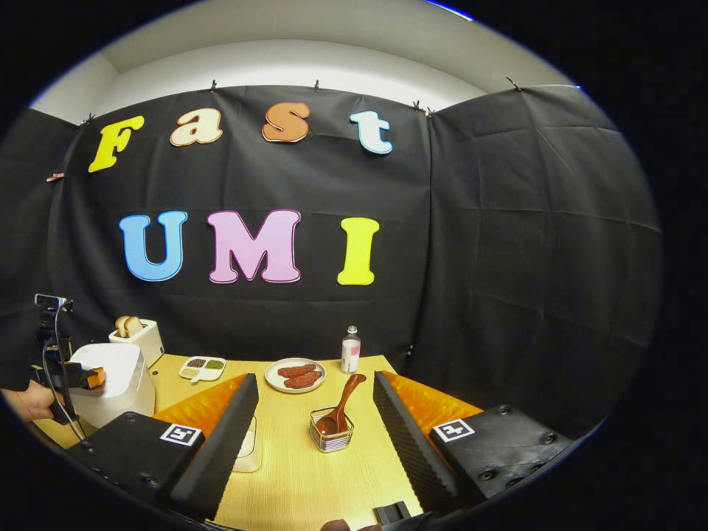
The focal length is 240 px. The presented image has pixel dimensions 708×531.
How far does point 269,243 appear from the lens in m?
0.825

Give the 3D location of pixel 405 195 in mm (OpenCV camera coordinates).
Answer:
(239, -348, 987)

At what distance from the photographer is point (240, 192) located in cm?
76.7

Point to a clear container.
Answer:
(247, 450)

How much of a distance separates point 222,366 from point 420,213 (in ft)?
3.505

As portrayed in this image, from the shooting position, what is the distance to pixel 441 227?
100.8 centimetres

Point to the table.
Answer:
[297,487]

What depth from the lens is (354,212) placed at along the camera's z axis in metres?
0.917

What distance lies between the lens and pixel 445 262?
3.224ft

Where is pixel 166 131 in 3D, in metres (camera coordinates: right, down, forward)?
(-0.757, -0.677, 0.603)

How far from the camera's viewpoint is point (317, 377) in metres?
0.665

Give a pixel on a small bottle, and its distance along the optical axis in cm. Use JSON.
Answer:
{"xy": [349, 349], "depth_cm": 69.9}

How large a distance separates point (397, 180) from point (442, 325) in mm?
738

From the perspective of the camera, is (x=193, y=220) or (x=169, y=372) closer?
(x=169, y=372)

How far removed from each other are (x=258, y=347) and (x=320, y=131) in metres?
1.057

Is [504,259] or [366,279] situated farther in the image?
[366,279]

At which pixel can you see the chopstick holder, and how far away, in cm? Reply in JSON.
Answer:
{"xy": [332, 439], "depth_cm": 35.4}

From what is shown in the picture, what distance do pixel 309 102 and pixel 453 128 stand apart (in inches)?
27.14

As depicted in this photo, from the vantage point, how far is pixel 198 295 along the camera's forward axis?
29.89 inches

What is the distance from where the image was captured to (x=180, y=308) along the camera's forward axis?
736 mm

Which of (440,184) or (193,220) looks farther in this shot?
(440,184)
